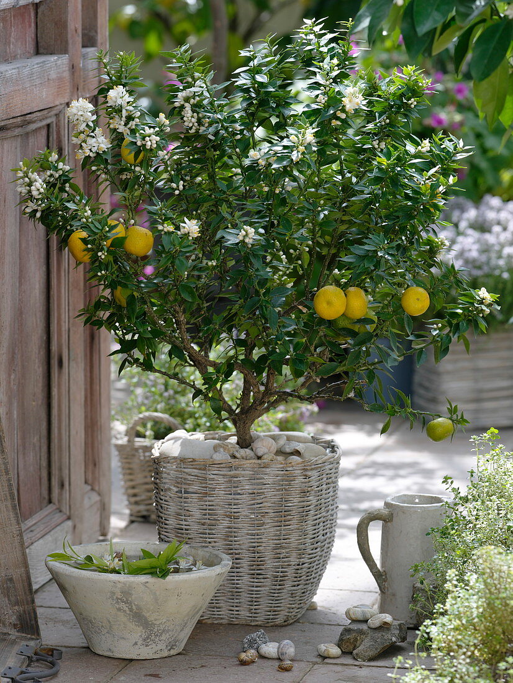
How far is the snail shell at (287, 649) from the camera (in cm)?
475.0
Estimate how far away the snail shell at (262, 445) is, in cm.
527.0
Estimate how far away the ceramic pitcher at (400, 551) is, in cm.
514.1
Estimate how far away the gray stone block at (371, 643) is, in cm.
478.1
